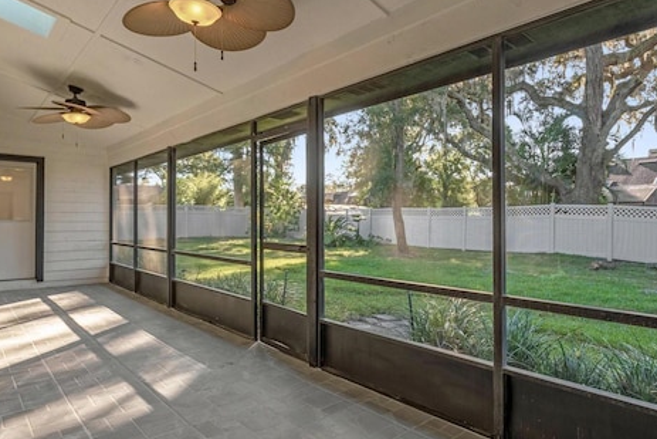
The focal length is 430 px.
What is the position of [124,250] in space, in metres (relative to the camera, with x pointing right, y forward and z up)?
(-3.54, 7.85, -0.54)

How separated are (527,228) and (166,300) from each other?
513 centimetres

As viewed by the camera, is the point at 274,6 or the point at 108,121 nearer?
the point at 274,6

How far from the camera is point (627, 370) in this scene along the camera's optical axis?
2.14 meters

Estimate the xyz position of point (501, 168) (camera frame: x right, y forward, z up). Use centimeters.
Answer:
(102, 247, 30)

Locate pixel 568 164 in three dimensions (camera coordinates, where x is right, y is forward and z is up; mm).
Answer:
(1369, 2379, 316)

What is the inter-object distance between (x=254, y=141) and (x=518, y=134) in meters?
2.83

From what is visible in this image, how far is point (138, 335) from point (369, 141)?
126 inches

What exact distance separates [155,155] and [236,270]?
2849 mm

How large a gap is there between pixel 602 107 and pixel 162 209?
5720mm

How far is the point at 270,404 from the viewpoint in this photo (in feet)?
9.72

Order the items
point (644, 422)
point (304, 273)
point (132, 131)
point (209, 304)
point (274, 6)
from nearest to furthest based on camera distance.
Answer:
1. point (644, 422)
2. point (274, 6)
3. point (304, 273)
4. point (209, 304)
5. point (132, 131)

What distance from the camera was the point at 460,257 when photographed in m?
2.80

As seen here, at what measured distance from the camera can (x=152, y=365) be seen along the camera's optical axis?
376cm

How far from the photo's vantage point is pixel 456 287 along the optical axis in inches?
107

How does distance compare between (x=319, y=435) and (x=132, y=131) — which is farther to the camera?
(x=132, y=131)

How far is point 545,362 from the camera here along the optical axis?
2.43m

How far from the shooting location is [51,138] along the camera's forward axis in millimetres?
7861

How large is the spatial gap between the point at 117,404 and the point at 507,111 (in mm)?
3148

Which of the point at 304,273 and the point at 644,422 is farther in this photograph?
the point at 304,273

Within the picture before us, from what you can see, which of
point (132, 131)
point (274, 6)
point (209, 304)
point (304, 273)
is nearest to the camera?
point (274, 6)

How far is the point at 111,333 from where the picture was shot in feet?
15.8

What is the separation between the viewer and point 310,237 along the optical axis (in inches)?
149
